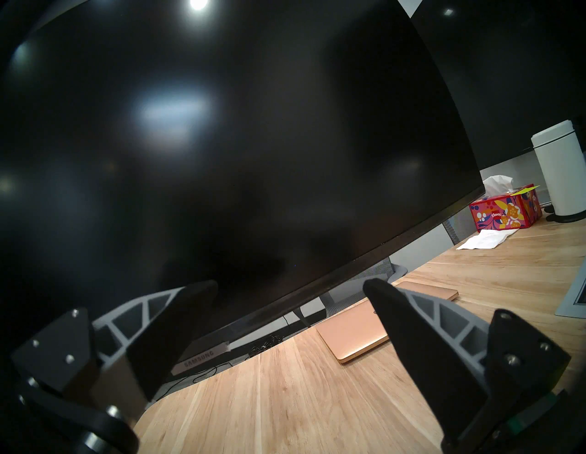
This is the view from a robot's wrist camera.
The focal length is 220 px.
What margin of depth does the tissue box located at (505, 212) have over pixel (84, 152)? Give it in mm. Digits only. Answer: 521
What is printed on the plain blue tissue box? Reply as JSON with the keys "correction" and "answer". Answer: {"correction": "The tissue box is not plain blue; it is mostly red with a colourful pattern.", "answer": "Colourful, multicoloured designs on a red background"}
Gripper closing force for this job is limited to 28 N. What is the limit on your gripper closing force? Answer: 28 N
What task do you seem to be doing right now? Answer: I seem to be reaching over a desk with my gripper open and empty, though the exact task isn't clear.
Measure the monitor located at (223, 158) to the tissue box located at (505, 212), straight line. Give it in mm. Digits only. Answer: 926
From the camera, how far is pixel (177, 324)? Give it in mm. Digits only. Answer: 82
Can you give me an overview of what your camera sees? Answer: My open gripper is above a light wood-grain surface, with a large dark screen filling much of the view and another dark screen at the upper right. A flat rose-gold item lies on the surface near the gripper. Farther back on the right are some tissues in a box and a white cylinder with a dark base.
